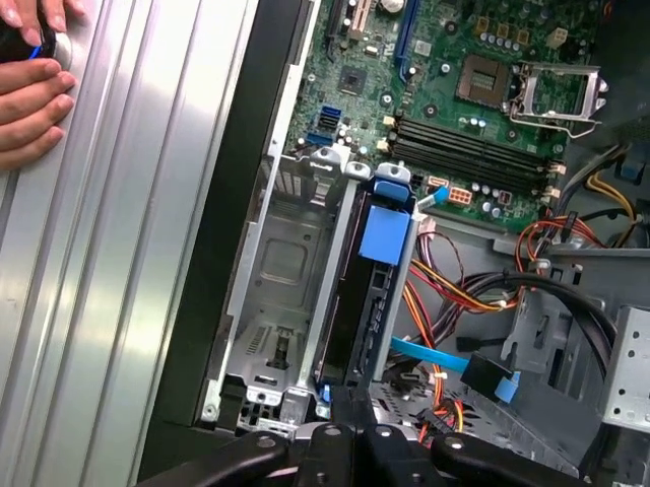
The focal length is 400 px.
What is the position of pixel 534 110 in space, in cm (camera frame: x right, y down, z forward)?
(18.4, -12.2, 34.9)

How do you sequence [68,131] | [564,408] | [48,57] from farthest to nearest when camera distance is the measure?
1. [68,131]
2. [48,57]
3. [564,408]

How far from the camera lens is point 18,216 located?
34.1 centimetres

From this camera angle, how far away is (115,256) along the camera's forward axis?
0.349m

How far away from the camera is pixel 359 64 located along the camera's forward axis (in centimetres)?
34.1

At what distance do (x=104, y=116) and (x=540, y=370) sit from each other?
0.418m

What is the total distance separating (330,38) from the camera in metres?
0.331

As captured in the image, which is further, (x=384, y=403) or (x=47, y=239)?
(x=47, y=239)

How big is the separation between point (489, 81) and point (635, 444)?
28.5 cm

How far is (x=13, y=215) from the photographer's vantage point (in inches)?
13.42

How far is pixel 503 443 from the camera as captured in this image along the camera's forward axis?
0.254 metres

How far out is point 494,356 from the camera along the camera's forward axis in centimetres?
36.0

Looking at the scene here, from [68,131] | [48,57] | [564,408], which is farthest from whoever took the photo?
[68,131]

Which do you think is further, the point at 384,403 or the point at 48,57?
the point at 48,57

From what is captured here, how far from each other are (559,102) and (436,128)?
0.381 ft

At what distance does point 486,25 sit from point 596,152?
5.97 inches

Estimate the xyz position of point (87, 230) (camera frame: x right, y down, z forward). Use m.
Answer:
(-0.207, -0.016, 0.347)

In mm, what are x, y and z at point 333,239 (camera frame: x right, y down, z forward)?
(4, -5, 203)

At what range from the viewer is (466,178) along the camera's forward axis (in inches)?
13.51

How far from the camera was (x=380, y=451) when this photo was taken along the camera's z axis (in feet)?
0.324

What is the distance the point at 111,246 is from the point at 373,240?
0.258 meters

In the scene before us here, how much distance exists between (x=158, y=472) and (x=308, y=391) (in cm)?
7.6

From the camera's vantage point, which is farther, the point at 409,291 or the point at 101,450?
the point at 101,450
